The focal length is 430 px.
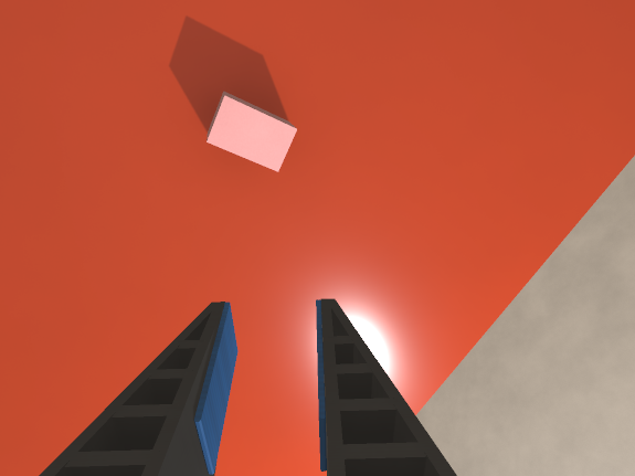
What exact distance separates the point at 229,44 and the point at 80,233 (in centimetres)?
12.0

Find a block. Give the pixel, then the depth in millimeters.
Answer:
(251, 131), 190 millimeters

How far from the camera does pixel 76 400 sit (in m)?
0.253

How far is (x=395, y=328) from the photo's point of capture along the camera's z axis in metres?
0.284

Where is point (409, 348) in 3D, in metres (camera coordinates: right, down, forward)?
(0.063, 0.076, 0.294)

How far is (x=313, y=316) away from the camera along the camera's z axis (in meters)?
0.266

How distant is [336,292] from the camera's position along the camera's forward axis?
0.862 feet

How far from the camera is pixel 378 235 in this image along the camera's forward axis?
254mm

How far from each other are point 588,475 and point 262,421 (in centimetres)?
40.5

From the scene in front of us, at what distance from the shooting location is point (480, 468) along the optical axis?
57.5 cm

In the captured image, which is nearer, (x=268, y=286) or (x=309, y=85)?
(x=309, y=85)

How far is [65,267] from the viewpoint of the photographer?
221 mm

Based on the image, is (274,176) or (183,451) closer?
(183,451)

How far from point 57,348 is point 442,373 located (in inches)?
9.84

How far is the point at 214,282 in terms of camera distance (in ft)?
0.795

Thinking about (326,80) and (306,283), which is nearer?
(326,80)

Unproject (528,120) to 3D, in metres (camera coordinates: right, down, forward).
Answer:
(0.122, -0.067, 0.246)

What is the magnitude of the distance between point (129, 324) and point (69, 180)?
0.282ft
